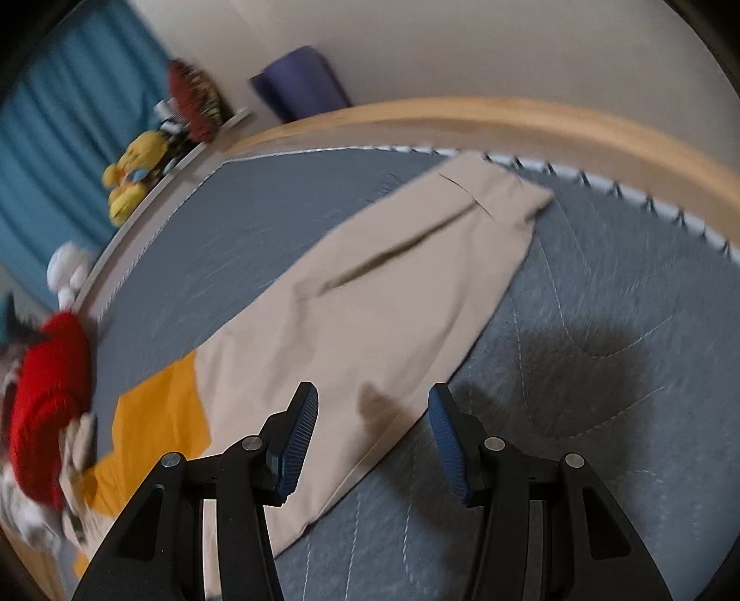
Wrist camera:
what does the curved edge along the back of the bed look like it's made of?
Light-coloured wood
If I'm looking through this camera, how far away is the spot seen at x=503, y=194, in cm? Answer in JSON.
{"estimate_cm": 17.7}
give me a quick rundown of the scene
An open black gripper is over a bed with a stitched grey-blue cover, and a long beige cloth item with an orange section is laid across it. Plush toys and a red knitted-looking item are off to the left, near a blue curtain. A rolled-up purple item stands by the wall at the back.
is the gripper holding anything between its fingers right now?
No, the gripper fingers are open with nothing held between them.
